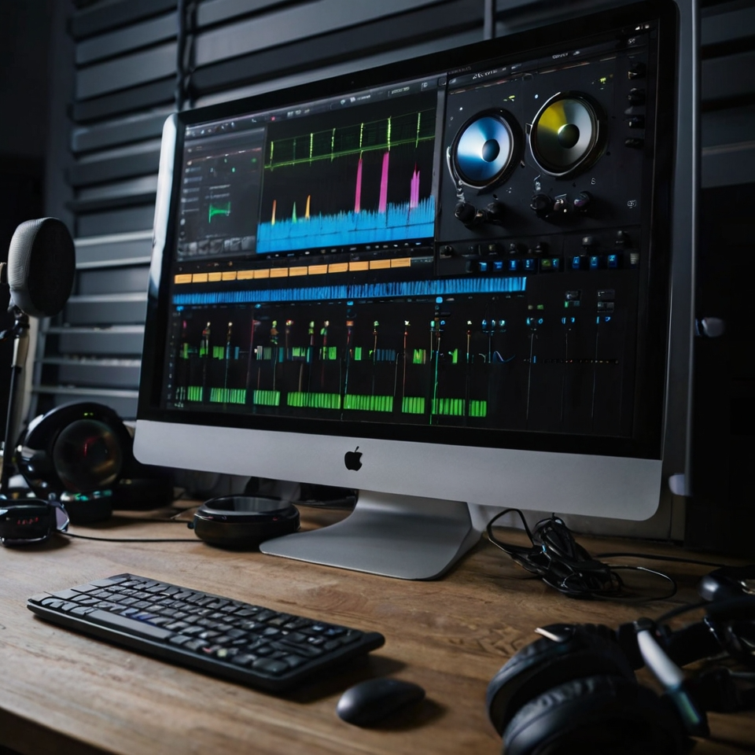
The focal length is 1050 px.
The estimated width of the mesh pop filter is 87 millimeters.
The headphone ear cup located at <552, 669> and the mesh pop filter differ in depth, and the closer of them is the headphone ear cup.
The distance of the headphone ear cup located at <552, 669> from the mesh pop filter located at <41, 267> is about 920 millimeters.
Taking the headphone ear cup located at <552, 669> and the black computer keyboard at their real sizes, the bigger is the black computer keyboard.
